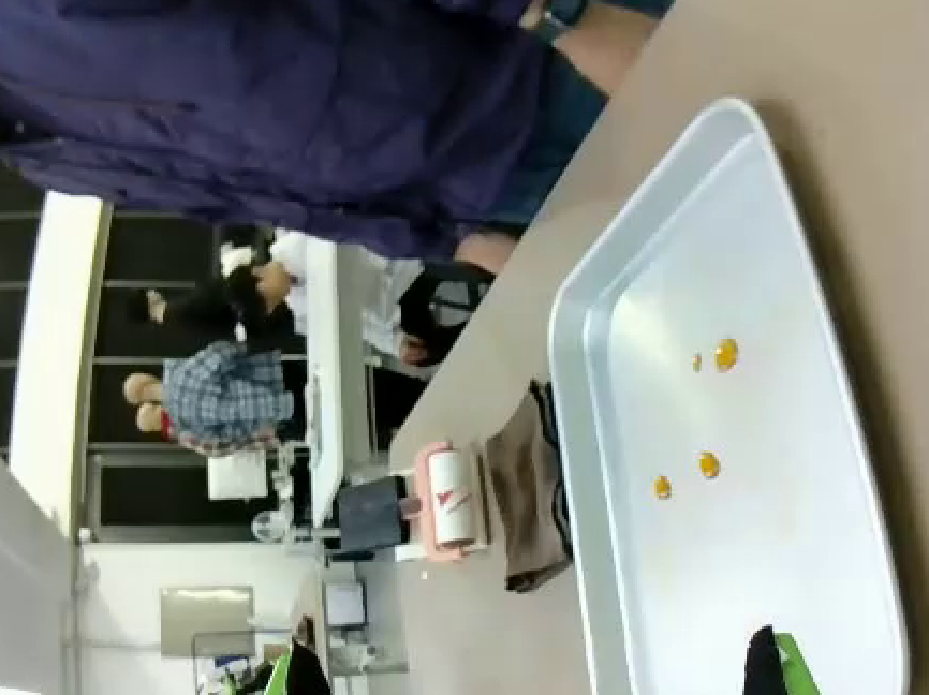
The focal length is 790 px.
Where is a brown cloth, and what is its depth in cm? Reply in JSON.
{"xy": [520, 451], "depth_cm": 73.9}
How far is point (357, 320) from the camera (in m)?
2.188
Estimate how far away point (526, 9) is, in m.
0.661
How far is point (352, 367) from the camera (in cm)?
213.4
